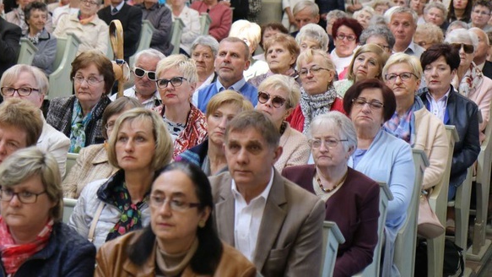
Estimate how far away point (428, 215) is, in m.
5.54
